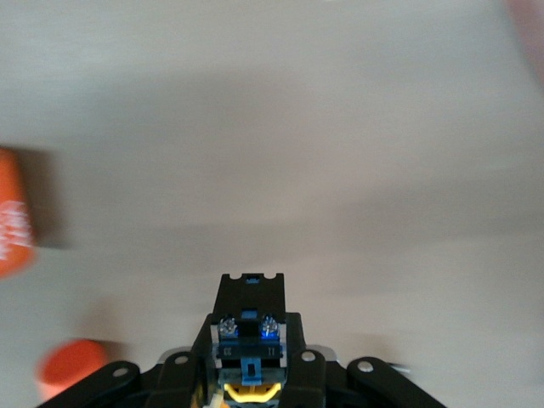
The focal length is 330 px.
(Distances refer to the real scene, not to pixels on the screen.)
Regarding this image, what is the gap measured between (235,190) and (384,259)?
122mm

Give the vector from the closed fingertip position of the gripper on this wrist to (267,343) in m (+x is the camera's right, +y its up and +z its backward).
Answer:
(0.008, 0.013, 0.045)

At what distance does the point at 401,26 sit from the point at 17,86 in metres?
0.23

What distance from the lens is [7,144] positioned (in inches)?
8.51

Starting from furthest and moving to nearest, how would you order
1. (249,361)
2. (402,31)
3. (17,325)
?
(17,325)
(402,31)
(249,361)

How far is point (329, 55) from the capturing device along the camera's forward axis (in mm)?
186

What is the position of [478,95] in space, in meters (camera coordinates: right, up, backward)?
(0.120, 0.066, -0.193)

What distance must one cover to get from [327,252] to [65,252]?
0.663 ft

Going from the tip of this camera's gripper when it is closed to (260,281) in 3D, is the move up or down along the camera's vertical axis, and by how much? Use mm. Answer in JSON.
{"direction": "up", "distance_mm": 31}

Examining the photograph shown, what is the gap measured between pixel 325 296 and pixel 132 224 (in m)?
0.16

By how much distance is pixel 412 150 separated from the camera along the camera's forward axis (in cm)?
20.9

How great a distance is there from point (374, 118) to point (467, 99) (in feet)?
0.18

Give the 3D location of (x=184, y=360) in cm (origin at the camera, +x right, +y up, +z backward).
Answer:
(-3.2, -5.4, -11.6)

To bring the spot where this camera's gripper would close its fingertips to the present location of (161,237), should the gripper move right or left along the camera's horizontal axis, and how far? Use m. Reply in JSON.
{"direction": "left", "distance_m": 0.073}

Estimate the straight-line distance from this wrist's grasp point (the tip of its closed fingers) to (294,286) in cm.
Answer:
10.0

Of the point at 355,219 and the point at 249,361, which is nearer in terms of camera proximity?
the point at 249,361

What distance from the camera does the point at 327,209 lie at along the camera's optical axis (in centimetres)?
22.9

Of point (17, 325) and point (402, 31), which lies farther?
point (17, 325)

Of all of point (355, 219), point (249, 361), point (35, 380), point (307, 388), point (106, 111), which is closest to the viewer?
point (307, 388)

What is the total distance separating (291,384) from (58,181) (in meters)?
0.22

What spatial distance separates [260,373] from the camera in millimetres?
119

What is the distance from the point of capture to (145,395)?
0.10 m

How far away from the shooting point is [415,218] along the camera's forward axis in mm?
230

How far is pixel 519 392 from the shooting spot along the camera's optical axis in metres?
0.31

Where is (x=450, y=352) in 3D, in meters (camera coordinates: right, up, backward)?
(0.154, -0.127, -0.287)

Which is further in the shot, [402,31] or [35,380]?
[35,380]

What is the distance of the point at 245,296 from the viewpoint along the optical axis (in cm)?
12.9
